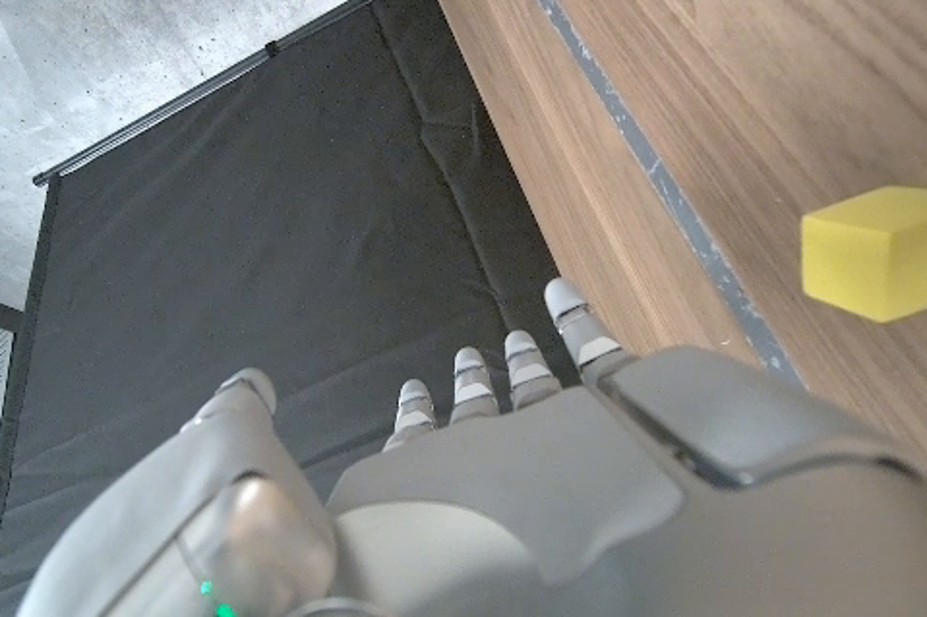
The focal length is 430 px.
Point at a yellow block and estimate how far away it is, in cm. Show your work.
Pixel: (898, 242)
Edge pixels: (897, 186), (897, 316)
Size in the image = 316 - 186 = 130 px
True size ≈ 3.5 cm
Distance = focal length × true size / size in the image = 430 × 3.5 / 130 = 11.6 cm
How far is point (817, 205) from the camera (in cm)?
15.1
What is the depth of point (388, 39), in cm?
77.3
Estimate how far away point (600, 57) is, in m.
0.264
